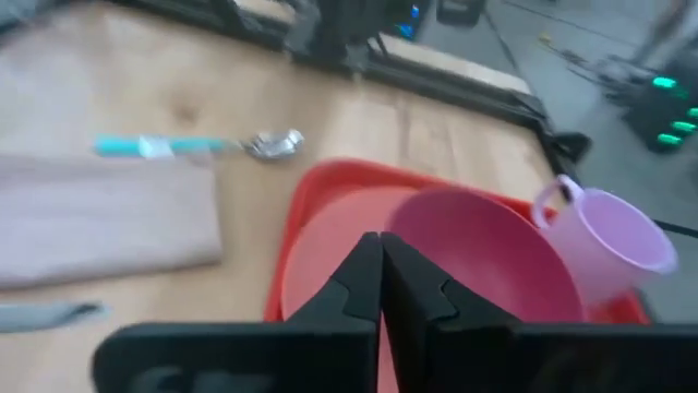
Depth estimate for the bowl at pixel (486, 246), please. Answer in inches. 11.9 inches
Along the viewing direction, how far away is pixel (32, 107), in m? 0.343 metres
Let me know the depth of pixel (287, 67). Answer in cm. 51.9 centimetres
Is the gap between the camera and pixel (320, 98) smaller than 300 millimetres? no
